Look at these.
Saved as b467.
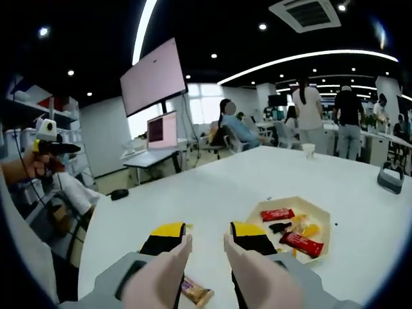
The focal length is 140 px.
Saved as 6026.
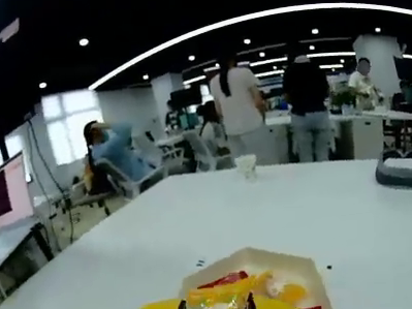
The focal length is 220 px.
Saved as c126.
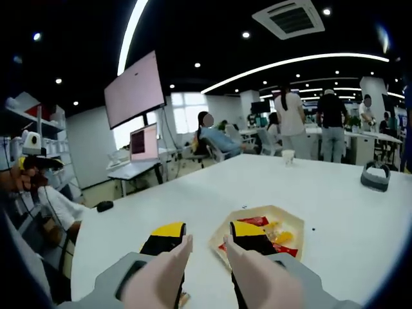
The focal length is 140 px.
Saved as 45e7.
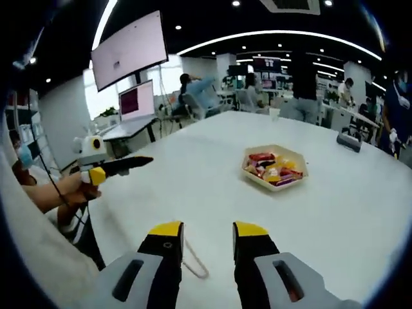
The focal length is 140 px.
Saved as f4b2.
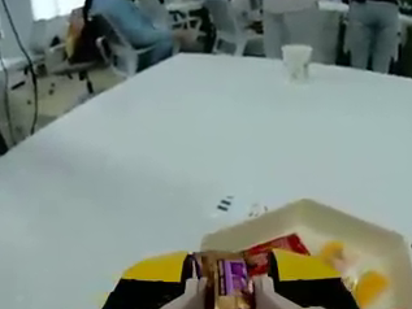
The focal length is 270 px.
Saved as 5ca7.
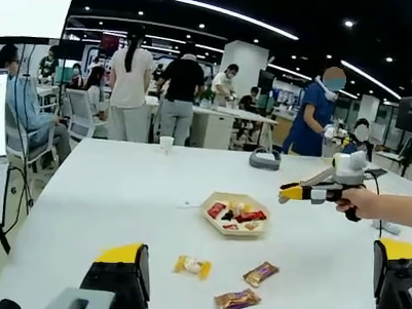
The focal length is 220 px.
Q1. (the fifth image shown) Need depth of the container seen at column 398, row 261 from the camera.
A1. 7.7 inches

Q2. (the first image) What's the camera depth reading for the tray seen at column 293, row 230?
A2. 8.6 inches

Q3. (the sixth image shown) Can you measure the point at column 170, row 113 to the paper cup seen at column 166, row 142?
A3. 59.1 inches

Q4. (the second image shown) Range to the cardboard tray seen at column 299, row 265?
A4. 10.3 inches

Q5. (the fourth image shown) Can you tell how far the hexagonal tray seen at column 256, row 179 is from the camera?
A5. 12.9 inches

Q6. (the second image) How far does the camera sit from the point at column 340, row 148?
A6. 101.3 inches

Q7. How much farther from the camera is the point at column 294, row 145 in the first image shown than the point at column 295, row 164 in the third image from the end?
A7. 56.0 inches

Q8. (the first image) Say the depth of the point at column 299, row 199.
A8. 11.3 inches

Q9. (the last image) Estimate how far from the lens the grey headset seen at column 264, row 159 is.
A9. 43.4 inches

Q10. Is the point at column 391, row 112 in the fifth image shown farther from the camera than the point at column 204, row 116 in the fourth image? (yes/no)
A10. No

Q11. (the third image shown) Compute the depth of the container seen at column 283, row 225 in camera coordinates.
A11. 10.4 inches

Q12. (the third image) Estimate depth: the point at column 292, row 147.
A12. 61.4 inches

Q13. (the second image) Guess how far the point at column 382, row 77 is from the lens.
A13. 130.8 inches

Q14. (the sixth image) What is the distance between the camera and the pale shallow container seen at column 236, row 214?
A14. 24.7 inches

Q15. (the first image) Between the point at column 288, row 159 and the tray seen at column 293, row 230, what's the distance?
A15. 21.0 inches

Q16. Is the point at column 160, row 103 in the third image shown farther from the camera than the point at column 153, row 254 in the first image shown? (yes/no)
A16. Yes

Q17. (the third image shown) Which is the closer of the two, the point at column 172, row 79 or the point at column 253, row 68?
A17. The point at column 253, row 68

